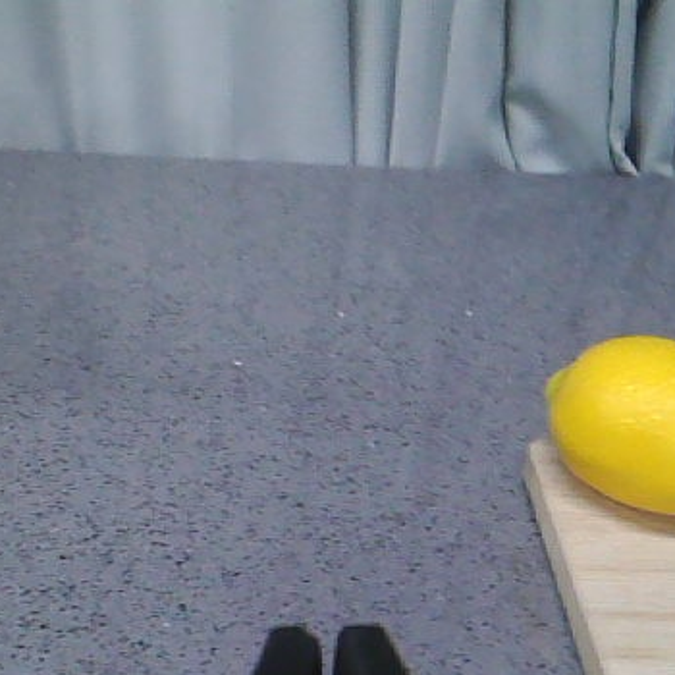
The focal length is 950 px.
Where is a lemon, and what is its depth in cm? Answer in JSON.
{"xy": [668, 429], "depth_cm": 34.1}
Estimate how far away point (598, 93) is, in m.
0.65
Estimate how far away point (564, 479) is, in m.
0.39
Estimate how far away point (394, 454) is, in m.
0.43
